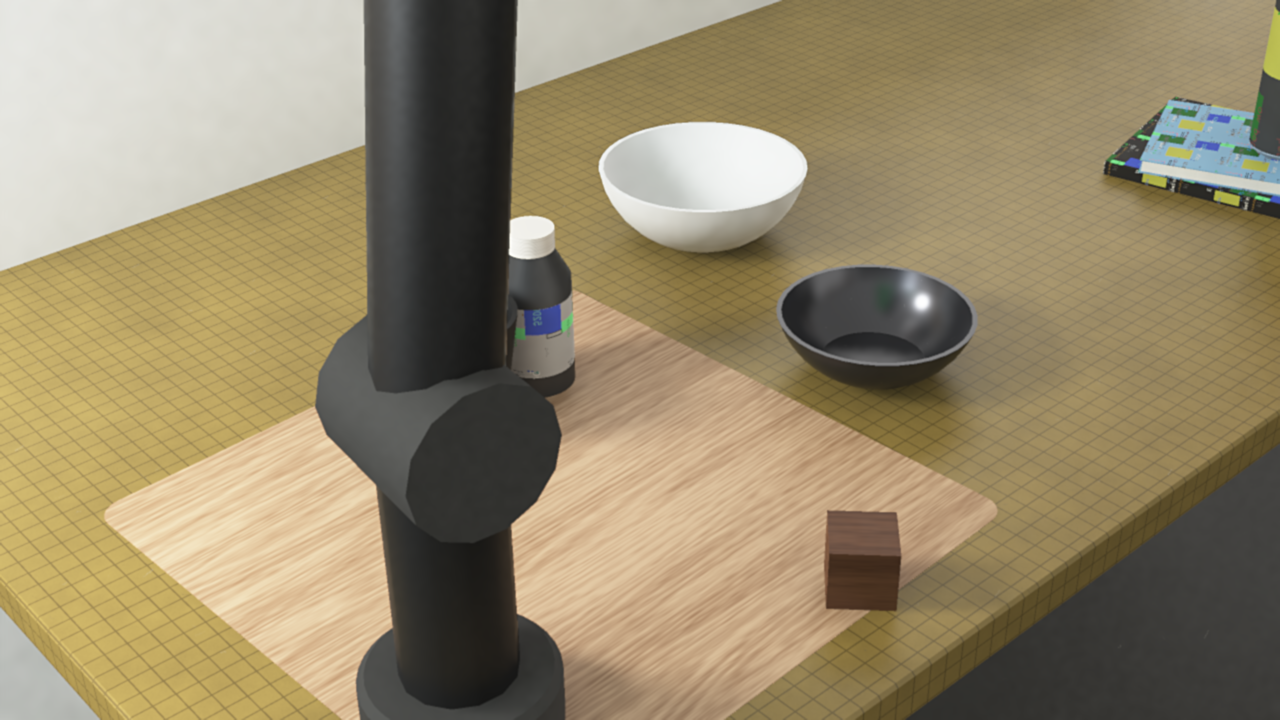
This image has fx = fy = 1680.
Say which is nearer to the lens: the bowl at (702,183) or the bottle at (541,307). Reply in plain English. -> Of the bowl at (702,183) and the bottle at (541,307), the camera is closer to the bottle.
Say which is nearer to the lens: the spot at pixel (719,201) or the cube at (862,560). Reply in plain English. -> Of the spot at pixel (719,201) and the cube at (862,560), the camera is closer to the cube at (862,560).
Say which is nearer to the lens: the spot at pixel (743,168) or the spot at pixel (973,685). Reply in plain English. -> Of the spot at pixel (743,168) and the spot at pixel (973,685), the camera is closer to the spot at pixel (743,168).
Say which is nearer to the lens: the spot at pixel (506,553) or the spot at pixel (334,484). Reply in plain English. -> Of the spot at pixel (506,553) and the spot at pixel (334,484), the camera is closer to the spot at pixel (506,553).
I need to know: is the spot at pixel (81,211) over 58 cm from the camera? -> Yes.
How far would I have to move to get from the spot at pixel (719,201) to the cube at (862,560) in a straight line? Reply in plain English. -> The distance separating the spot at pixel (719,201) and the cube at (862,560) is roughly 46.4 cm.
